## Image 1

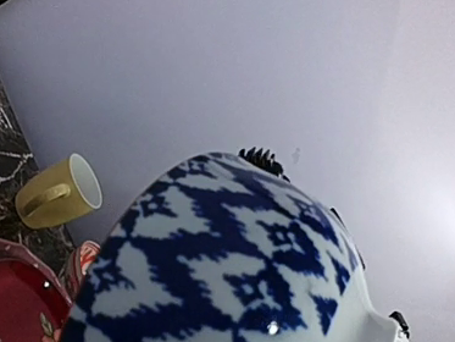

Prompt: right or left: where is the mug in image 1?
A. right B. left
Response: B

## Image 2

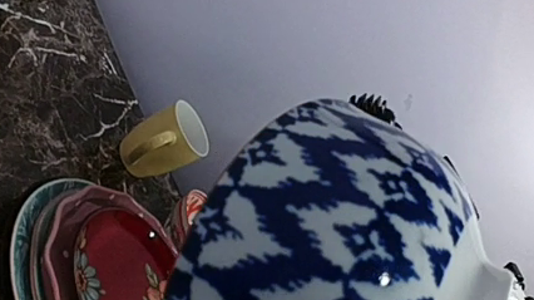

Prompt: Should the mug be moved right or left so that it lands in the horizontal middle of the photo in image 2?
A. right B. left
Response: A

